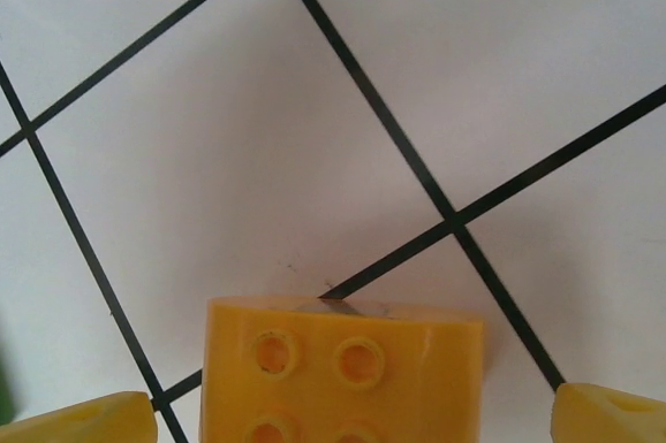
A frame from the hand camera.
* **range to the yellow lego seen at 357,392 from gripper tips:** 1.0 centimeters.
